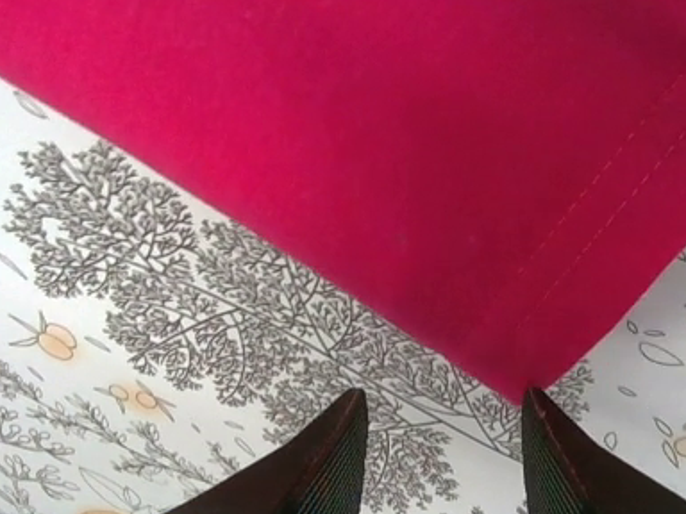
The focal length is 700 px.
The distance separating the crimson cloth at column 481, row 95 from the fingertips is 6.3 centimetres.
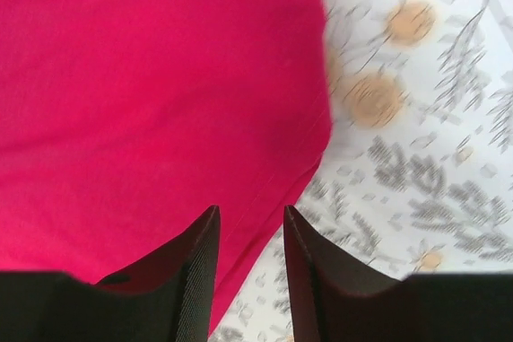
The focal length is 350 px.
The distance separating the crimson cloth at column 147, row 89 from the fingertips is 9.6 centimetres.
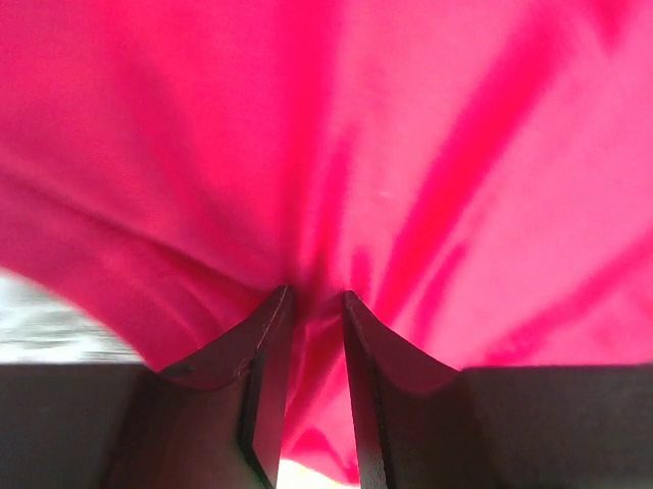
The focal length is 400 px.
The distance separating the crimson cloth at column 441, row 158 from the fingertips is 6.6 centimetres.
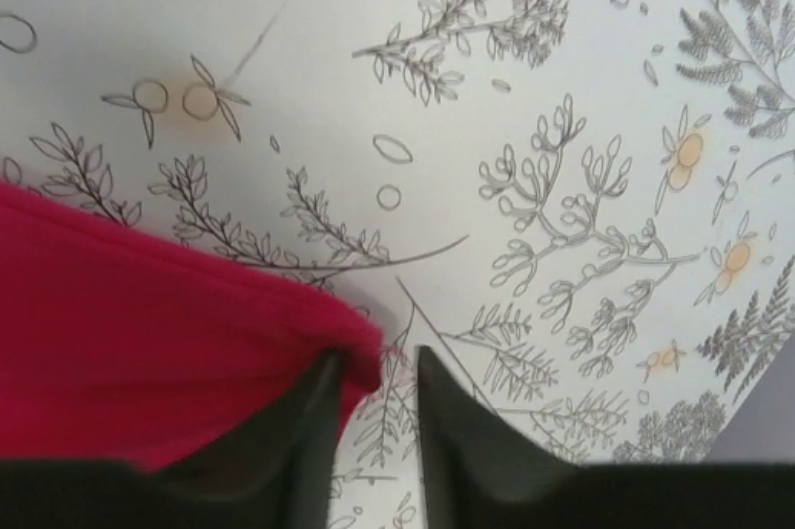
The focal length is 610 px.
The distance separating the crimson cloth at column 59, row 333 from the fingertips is 7.0 centimetres.
